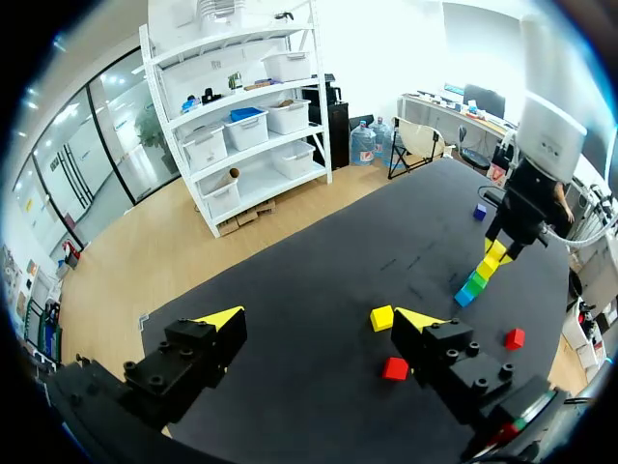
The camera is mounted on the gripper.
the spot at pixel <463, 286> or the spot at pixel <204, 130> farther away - the spot at pixel <204, 130>
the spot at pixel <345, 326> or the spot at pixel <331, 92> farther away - the spot at pixel <331, 92>
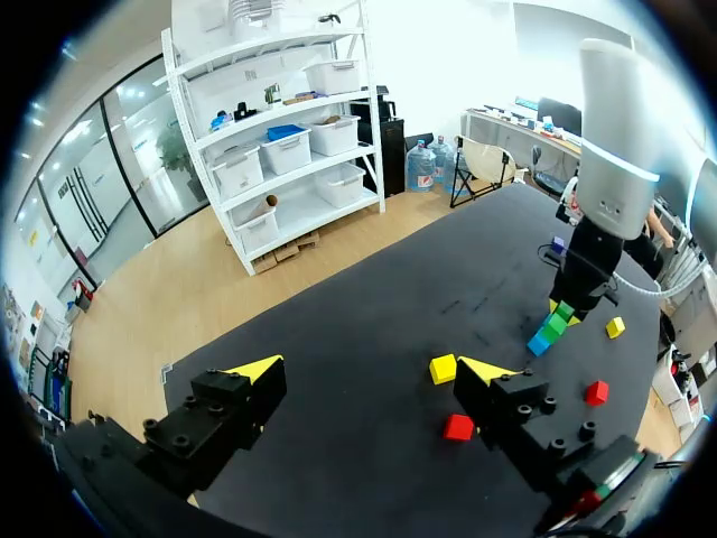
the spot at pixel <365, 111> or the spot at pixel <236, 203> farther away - the spot at pixel <365, 111>
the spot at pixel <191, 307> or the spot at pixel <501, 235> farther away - the spot at pixel <191, 307>
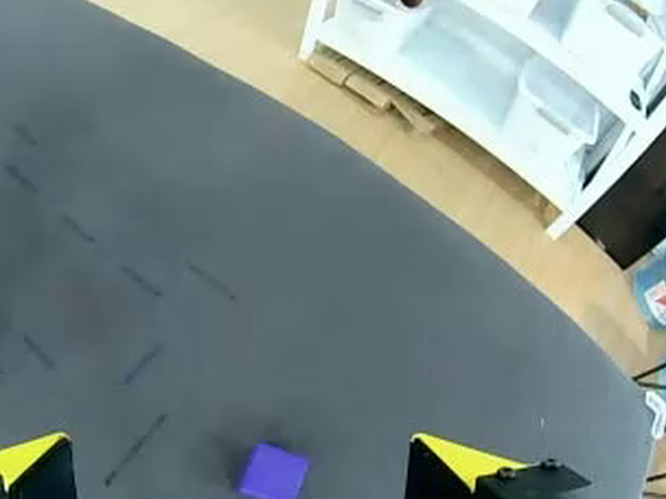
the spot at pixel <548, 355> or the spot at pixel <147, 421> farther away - the spot at pixel <548, 355>
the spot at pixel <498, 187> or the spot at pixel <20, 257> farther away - the spot at pixel <498, 187>
